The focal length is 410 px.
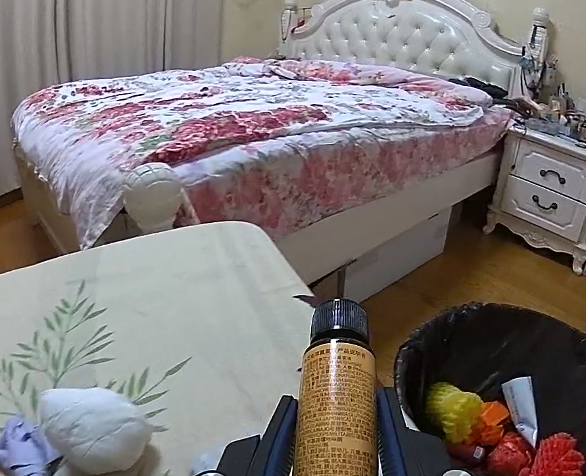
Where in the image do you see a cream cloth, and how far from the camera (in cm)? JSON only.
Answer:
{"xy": [121, 325], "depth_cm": 27.5}

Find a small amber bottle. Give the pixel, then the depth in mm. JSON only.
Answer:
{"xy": [336, 423], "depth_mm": 96}

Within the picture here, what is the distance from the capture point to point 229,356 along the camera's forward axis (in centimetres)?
25.1

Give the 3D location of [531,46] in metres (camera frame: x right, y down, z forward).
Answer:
(1.163, -1.049, 1.647)

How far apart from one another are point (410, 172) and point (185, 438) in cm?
109.4

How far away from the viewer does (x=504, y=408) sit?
0.366m

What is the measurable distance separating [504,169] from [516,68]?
0.632 meters

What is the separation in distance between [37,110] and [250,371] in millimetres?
1764

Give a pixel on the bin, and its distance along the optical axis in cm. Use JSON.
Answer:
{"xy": [581, 351], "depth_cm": 35.2}

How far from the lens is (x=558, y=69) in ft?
5.450

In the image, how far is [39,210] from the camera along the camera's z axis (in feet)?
5.687

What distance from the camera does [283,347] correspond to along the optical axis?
26.0 centimetres

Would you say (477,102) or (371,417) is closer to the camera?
(371,417)

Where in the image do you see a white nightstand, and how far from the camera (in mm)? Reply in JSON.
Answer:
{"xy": [552, 193], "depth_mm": 1517}

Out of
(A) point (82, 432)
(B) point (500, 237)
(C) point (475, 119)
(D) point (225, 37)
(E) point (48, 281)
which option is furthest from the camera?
(D) point (225, 37)

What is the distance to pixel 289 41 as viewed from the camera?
282.4 centimetres

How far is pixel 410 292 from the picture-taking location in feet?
4.568

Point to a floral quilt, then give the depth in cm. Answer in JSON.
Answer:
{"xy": [252, 127], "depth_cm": 82.3}

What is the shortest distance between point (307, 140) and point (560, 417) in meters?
0.700

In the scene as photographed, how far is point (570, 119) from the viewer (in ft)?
5.176

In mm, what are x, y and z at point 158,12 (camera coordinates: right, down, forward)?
(-1039, -1748, 2611)

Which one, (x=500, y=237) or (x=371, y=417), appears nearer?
(x=371, y=417)

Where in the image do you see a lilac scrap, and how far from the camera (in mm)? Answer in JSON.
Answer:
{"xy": [25, 459], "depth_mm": 147}
